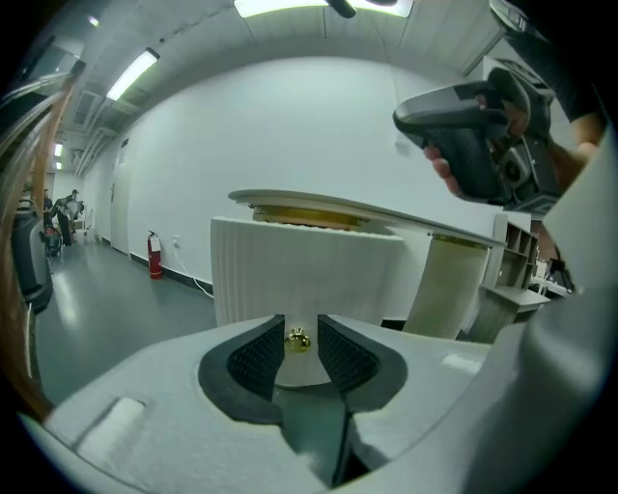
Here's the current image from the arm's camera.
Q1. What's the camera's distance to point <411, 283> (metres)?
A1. roughly 0.878 m

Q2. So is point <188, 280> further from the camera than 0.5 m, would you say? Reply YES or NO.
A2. YES

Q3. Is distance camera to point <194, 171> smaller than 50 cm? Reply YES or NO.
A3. NO

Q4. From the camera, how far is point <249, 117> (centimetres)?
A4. roughly 85.5 cm

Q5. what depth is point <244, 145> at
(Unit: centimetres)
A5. roughly 89.6 cm

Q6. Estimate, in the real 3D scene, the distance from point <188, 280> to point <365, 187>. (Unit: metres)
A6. roughly 1.663 m

